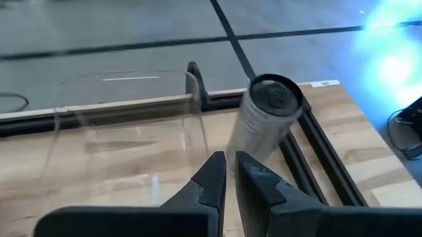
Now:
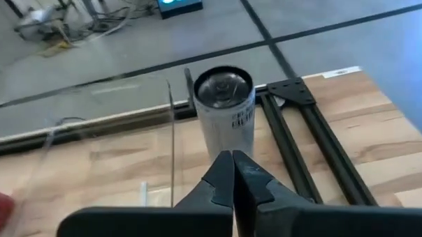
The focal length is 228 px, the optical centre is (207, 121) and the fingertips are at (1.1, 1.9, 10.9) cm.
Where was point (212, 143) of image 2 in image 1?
[250, 144]
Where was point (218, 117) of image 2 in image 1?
[272, 123]
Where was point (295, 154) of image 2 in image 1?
[299, 155]
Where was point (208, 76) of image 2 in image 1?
[259, 82]
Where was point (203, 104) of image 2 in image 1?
[261, 110]
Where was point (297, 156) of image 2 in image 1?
[300, 157]
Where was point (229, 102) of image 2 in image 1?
[283, 111]
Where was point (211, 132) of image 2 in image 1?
[255, 133]
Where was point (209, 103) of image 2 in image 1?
[266, 110]
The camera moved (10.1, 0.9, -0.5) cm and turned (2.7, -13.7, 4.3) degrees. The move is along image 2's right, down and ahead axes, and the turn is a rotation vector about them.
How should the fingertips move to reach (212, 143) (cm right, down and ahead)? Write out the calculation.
In image 1: (250, 144)
Lens distortion: small
With the camera's turn undone = (250, 144) rotated by (-2.7, 13.7, -4.3) degrees = (313, 151)
Shift in x = 313 - 212 = 101 px
Pixels from centre = 313 - 207 = 106 px
Depth = (focal length · move right - pixels from centre · move ahead) / shift = (228 · 10.1 - 106 · (-0.5)) / 101 = (2302.8 - (-53)) / 101 = 2355.8 / 101 = 23.3 cm
Right of the camera = (x - centre x) · depth / focal length = (212 - 207) · 23.3 / 228 = 0.5 cm
Down from the camera = (y - centre y) · depth / focal length = (143 - 121) · 23.3 / 228 = 2.2 cm
From the fingertips = (right, down, depth) - fingertips = (0.5, 2.2, 23.3) - (1.1, 1.9, 10.9) = (-0.6, 0.3, 12.4) cm
Is that point where the fingertips would close? no
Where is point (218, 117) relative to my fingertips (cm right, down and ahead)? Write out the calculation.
In image 1: (272, 123)
Lens distortion: small
With the camera's turn undone = (272, 123) rotated by (-2.7, 13.7, -4.3) degrees = (337, 127)
Shift in x = 337 - 218 = 119 px
Pixels from centre = 337 - 207 = 130 px
Depth = (focal length · move right - pixels from centre · move ahead) / shift = (228 · 10.1 - 130 · (-0.5)) / 119 = (2302.8 - (-65)) / 119 = 2367.8 / 119 = 19.9 cm
Right of the camera = (x - centre x) · depth / focal length = (218 - 207) · 19.9 / 228 = 1.0 cm
Down from the camera = (y - centre y) · depth / focal length = (117 - 121) · 19.9 / 228 = -0.3 cm
From the fingertips = (right, down, depth) - fingertips = (1.0, -0.3, 19.9) - (1.1, 1.9, 10.9) = (-0.1, -2.2, 9.0) cm
Is that point where the fingertips would close? no
